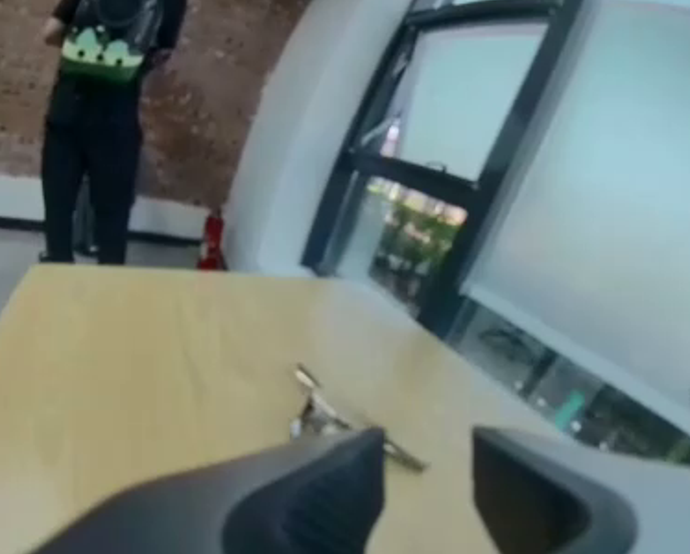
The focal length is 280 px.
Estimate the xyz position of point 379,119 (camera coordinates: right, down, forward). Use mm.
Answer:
(150, -860, 1413)

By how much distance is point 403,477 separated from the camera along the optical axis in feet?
0.697

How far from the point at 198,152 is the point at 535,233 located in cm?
233.0

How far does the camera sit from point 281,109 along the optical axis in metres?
1.605

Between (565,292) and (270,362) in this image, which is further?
(565,292)

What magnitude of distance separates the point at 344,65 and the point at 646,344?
66.10 inches

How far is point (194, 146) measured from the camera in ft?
6.643

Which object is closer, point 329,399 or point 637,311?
point 329,399

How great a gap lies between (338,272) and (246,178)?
984mm

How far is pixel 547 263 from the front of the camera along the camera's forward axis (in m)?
0.688

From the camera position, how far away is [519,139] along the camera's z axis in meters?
0.679

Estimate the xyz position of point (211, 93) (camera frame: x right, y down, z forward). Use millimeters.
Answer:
(-1066, -1351, 1909)

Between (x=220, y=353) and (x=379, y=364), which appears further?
(x=379, y=364)

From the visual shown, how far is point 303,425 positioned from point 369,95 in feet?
5.094

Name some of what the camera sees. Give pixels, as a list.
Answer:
- person (104, 76)

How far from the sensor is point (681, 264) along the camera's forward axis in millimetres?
377

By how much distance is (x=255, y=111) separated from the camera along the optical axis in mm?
2130

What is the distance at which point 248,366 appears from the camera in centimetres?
30.4
